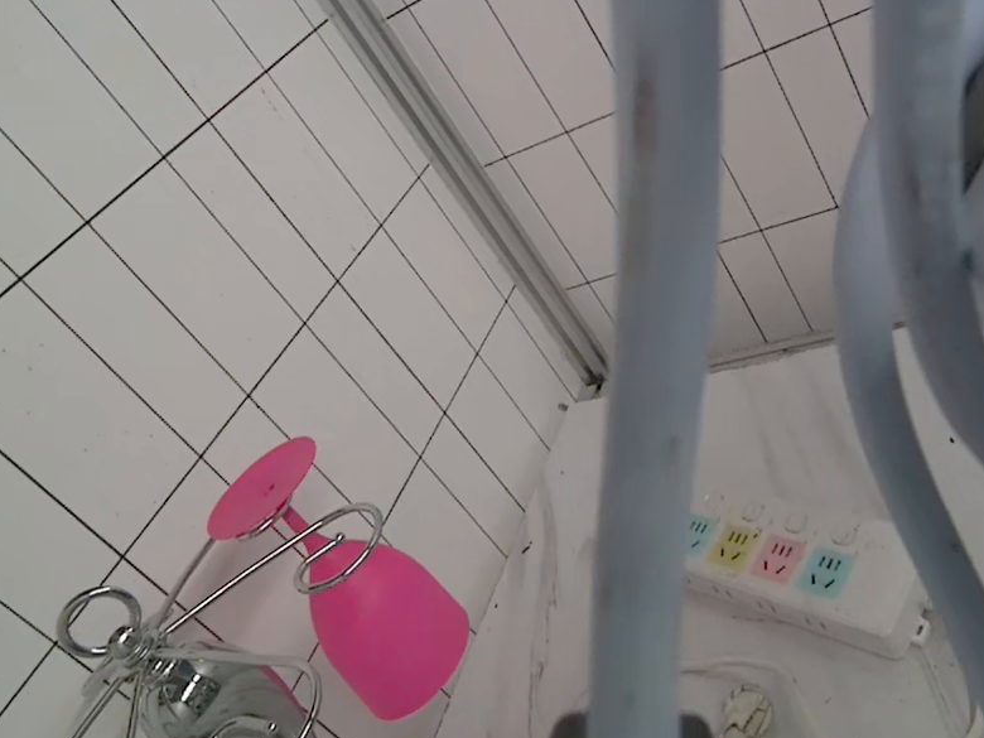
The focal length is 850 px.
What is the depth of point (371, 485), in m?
0.72
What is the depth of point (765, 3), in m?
0.68
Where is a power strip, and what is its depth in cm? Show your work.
Pixel: (794, 563)
Opposite edges: (792, 624), (825, 506)
Span in pixels = √((825 - 792)² + (624 - 506)²) = 123 px
Physical span ≈ 8.2 cm
Distance from the camera = focal length × physical span / span in pixels = 850 × 8.2 / 123 = 56.7 cm
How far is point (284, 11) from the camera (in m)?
0.74
